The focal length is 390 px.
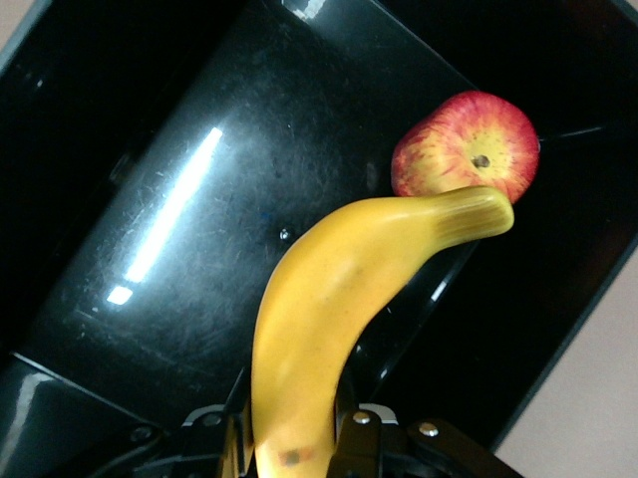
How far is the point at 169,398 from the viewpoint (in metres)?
0.25

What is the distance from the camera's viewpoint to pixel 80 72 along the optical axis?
0.520 feet

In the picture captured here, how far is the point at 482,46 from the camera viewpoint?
0.22m

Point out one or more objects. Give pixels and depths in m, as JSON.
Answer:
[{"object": "banana", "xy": [340, 330], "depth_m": 0.131}, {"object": "apple", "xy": [467, 143], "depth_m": 0.191}]

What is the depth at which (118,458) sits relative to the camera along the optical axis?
0.10m

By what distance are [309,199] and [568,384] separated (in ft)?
0.79

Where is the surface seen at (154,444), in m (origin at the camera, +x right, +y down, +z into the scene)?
(-0.047, 0.056, 0.106)

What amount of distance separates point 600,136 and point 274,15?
0.20 m

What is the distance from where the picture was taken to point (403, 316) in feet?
0.87

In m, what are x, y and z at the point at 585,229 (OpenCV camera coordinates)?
(0.133, -0.007, 0.193)

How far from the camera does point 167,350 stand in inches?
9.67

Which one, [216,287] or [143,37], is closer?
[143,37]

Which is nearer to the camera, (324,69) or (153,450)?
(153,450)

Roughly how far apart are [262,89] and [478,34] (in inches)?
5.09

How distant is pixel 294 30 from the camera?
0.775 ft

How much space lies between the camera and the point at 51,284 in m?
0.23

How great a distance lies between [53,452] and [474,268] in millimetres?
292

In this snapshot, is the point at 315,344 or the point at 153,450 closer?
the point at 153,450
